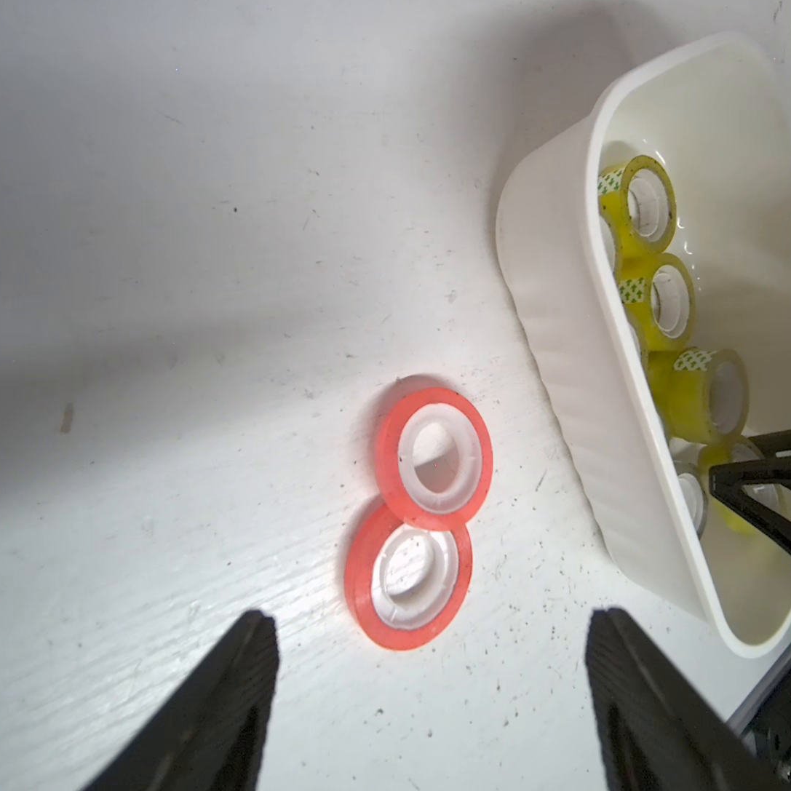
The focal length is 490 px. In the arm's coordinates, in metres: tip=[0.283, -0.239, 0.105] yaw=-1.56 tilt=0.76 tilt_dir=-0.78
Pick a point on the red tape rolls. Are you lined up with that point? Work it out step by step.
Red tape rolls: at (437, 463)
Where the gripper would land if lowered vertically: (291, 513)
Error right in the image ≈ 0.059 m
Error up in the image ≈ 0.011 m
Image right, in the arm's axes = (cos(yaw), sin(yaw)) = (cos(-1.56), sin(-1.56)) = (0.011, -1.000)
Image up, in the arm's axes = (-sin(yaw), cos(yaw)) = (1.000, 0.011)
Move = error right · image right + error up · image up = 0.059 · (0.011, -1.000) + 0.011 · (1.000, 0.011) = (0.012, -0.059) m
New position = tip + move = (0.283, -0.239) + (0.012, -0.059) = (0.295, -0.298) m
Distance to move = √(0.012² + (-0.059)²) = 0.060 m
Lined up (within 0.02 m)? 0.060 ≥ 0.02, so no
